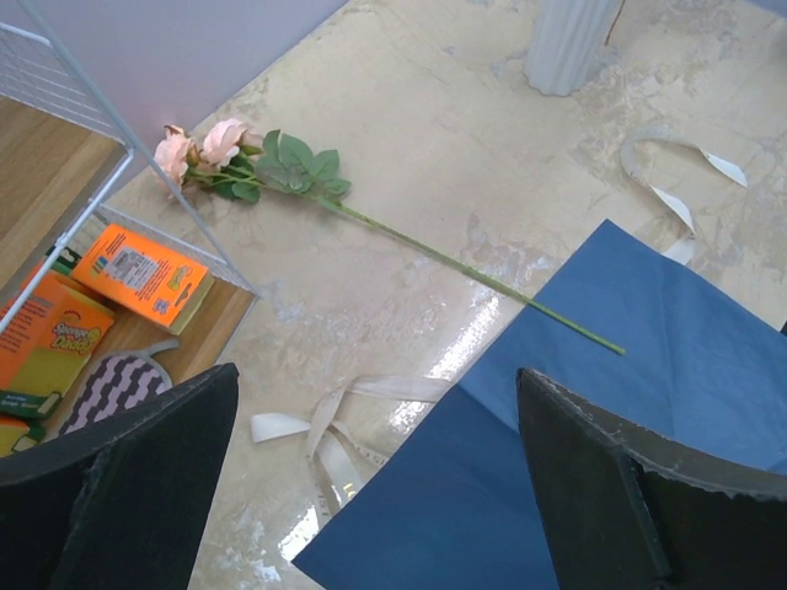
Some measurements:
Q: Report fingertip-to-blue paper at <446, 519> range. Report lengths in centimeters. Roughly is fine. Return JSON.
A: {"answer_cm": 28}
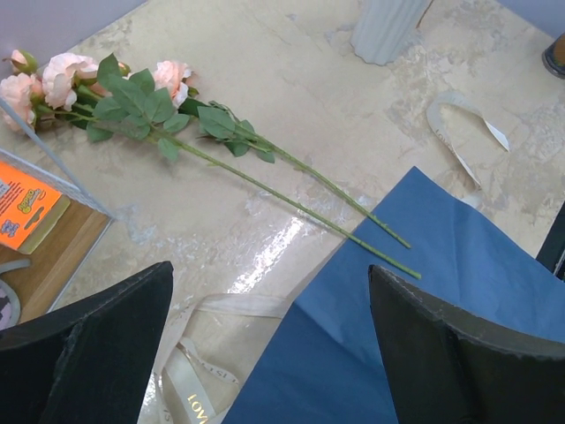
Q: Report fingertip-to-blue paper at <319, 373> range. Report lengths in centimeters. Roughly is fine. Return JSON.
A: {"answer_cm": 18}
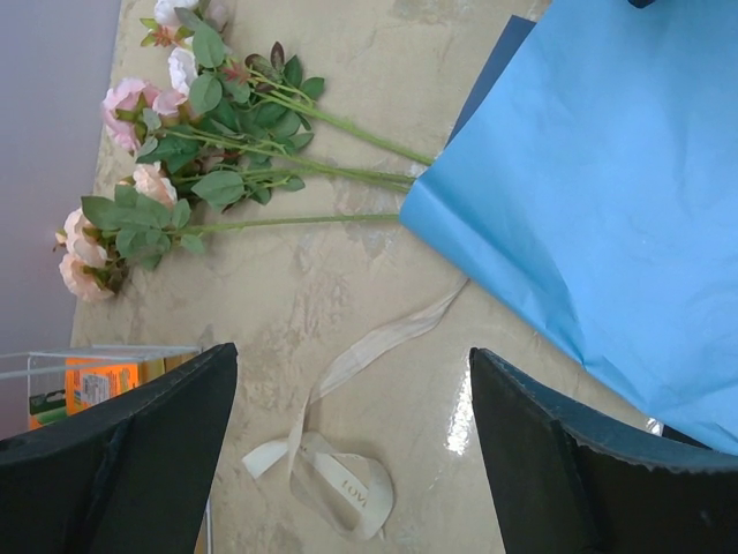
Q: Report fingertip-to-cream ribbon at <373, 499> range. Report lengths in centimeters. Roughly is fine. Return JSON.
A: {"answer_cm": 34}
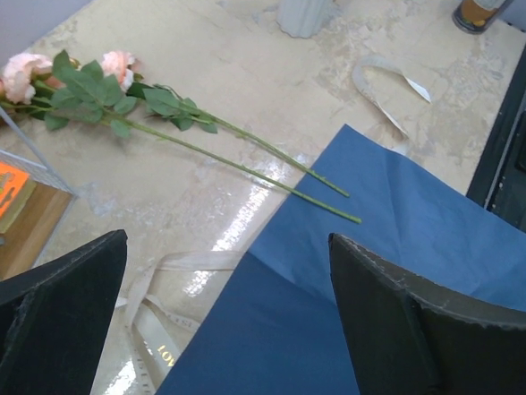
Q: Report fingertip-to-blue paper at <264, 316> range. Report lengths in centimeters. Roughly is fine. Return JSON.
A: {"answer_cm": 20}
